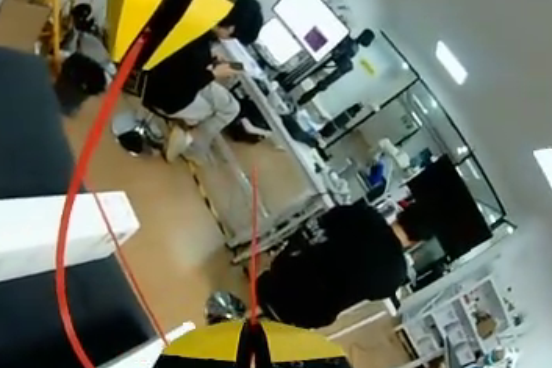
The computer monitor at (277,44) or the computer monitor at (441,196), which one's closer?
computer monitor at (441,196)
